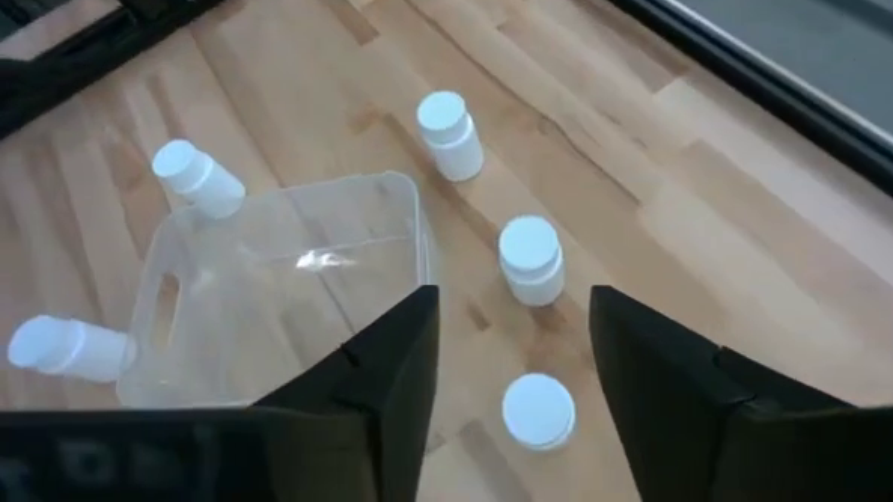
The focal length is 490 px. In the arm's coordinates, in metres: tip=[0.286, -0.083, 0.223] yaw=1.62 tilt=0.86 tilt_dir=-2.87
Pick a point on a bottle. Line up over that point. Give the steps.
Bottle: pixel (446, 125)
Going straight down, the gripper lands at: (585, 424)
Error right in the image ≈ -0.076 m
Error up in the image ≈ 0.195 m
Image right, in the arm's axes = (cos(yaw), sin(yaw)) = (cos(1.62), sin(1.62)) = (-0.049, 0.999)
Image up, in the arm's axes = (-sin(yaw), cos(yaw)) = (-0.999, -0.049)
Move = error right · image right + error up · image up = -0.076 · (-0.049, 0.999) + 0.195 · (-0.999, -0.049) = (-0.191, -0.085) m
New position = tip + move = (0.286, -0.083) + (-0.191, -0.085) = (0.095, -0.168) m
Length of the move = √((-0.191)² + (-0.085)²) = 0.209 m
Already lined up (within 0.02 m)? 0.209 ≥ 0.02, so no
